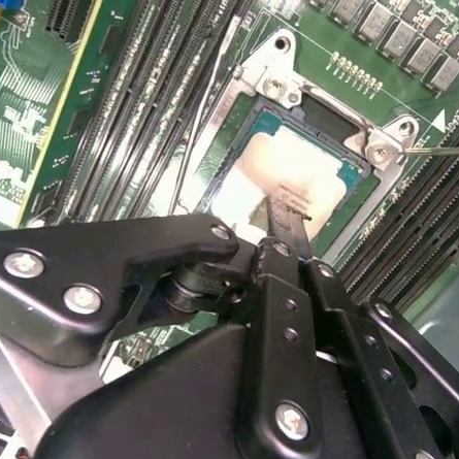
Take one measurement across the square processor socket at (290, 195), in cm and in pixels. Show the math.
Actual size ≈ 4.4 cm
Endpoints: (236, 162), (328, 219)
Apparent size = √((328 − 236)² + (219 − 162)²) = 108 px
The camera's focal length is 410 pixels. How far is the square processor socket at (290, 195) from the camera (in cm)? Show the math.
Depth = focal length × actual size ÷ apparent size = 410 × 4.4 ÷ 108 = 16.7 cm
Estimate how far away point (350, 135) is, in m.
0.16
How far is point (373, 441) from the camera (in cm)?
7.1
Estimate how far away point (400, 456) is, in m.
0.07
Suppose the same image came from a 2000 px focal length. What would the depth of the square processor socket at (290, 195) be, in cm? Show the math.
Depth = focal length × actual size ÷ apparent size = 2000 × 4.4 ÷ 108 = 81.5 cm
